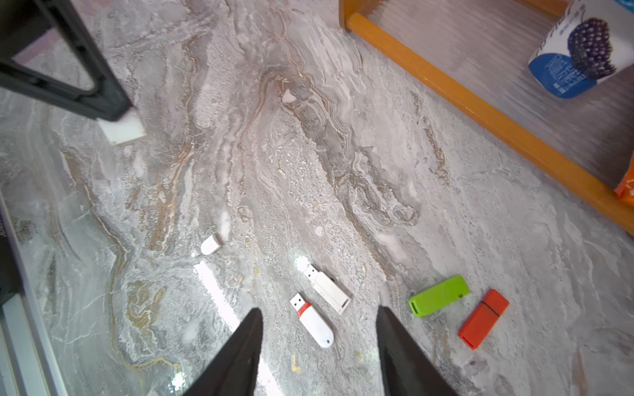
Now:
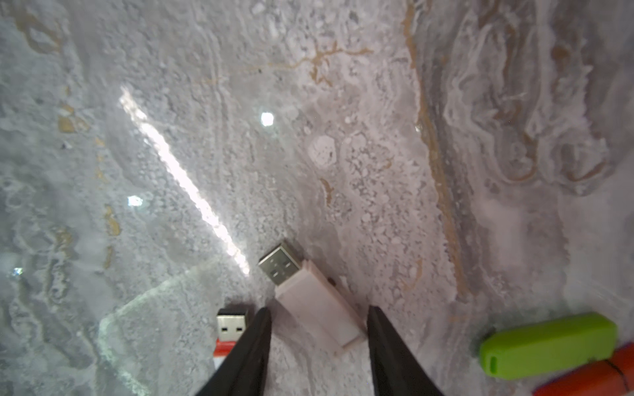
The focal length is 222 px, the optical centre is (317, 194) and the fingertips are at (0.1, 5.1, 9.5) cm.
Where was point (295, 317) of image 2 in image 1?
[320, 294]
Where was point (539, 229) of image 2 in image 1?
[405, 241]
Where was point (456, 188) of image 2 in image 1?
[366, 233]
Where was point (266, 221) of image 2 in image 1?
[305, 258]
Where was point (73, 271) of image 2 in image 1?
[240, 292]
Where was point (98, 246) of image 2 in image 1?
[250, 280]
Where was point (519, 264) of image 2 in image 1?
[405, 257]
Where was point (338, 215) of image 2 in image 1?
[329, 251]
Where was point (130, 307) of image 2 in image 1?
[258, 306]
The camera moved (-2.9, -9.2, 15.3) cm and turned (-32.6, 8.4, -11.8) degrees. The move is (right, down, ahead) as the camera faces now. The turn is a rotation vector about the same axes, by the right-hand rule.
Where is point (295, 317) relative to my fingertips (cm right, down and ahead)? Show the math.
In image 1: (320, 294)
Lens distortion: small
With the camera's turn undone = (320, 294) rotated by (32.6, -8.4, 11.8) degrees = (281, 158)
Disparity in y = 158 − 317 = -159 px
Pixels from centre = 158 − 194 = -36 px
Depth = (focal length × move down − pixels from centre × move ahead) ÷ disparity = (222 × (-9.2) − (-36) × 15.3) ÷ (-159) = (-2042.4 − (-550.8)) ÷ (-159) = -1491.6 ÷ (-159) = 9.4 cm
Right of the camera ≈ -0.9 cm
Down from the camera ≈ 4.8 cm
From the fingertips = (right, down, depth) − fingertips = (-0.9, 4.8, 9.4) − (0.1, 5.1, 9.5) = (-1.0, -0.3, -0.1) cm
Is that point where the fingertips would close? yes
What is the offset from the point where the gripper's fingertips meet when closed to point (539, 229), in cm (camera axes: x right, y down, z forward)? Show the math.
In image 1: (405, 241)
Lens distortion: small
With the camera's turn undone = (405, 241) rotated by (32.6, -8.4, 11.8) degrees = (372, 126)
Disparity in x = 372 − 539 = -167 px
Pixels from centre = 372 − 317 = 55 px
Depth = (focal length × move right − pixels from centre × move ahead) ÷ disparity = (222 × (-2.9) − 55 × 15.3) ÷ (-167) = (-643.8 − 841.5) ÷ (-167) = -1485.3 ÷ (-167) = 8.9 cm
Right of the camera = (x − centre x) × depth ÷ focal length = (539 − 317) × 8.9 ÷ 222 = 8.9 cm
Down from the camera = (y − centre y) × depth ÷ focal length = (229 − 194) × 8.9 ÷ 222 = 1.4 cm
From the fingertips = (right, down, depth) − fingertips = (8.9, 1.4, 8.9) − (0.1, 5.1, 9.5) = (8.8, -3.7, -0.6) cm
Is that point where the fingertips would close? no
